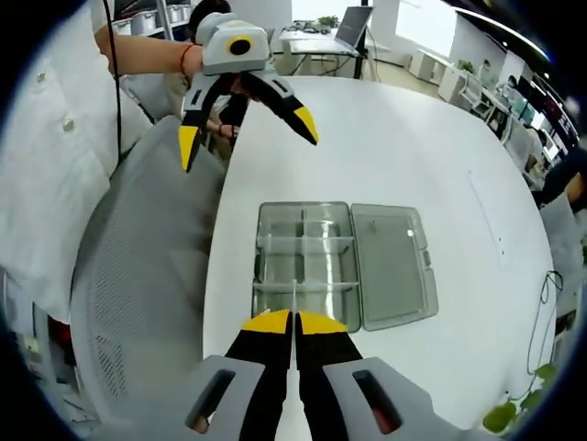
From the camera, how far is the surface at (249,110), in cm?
44.6 cm
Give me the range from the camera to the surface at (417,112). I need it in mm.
465 mm
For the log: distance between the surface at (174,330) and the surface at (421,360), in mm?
339 mm
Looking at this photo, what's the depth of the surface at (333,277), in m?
0.245 m
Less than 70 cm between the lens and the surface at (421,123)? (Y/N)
Y
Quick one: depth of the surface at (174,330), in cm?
19.0 cm
